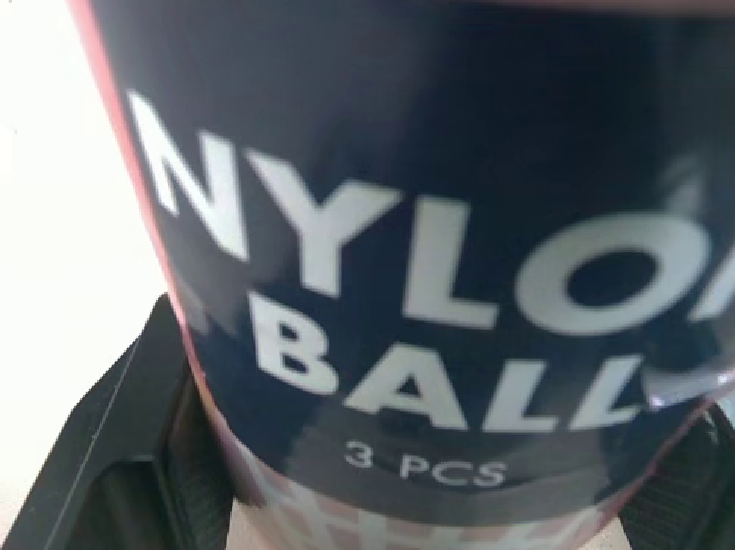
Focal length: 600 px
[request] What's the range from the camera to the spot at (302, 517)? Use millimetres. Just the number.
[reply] 61
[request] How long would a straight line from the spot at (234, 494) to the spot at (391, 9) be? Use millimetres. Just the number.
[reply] 61
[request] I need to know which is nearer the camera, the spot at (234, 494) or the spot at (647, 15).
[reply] spot at (647, 15)
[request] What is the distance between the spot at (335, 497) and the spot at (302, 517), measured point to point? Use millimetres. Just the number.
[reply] 7
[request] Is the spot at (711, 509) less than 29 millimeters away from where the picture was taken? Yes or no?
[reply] no
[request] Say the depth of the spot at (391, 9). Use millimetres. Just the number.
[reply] 34
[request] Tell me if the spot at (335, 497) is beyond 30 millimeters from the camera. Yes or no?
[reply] yes
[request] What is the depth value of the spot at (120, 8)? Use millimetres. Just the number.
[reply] 41
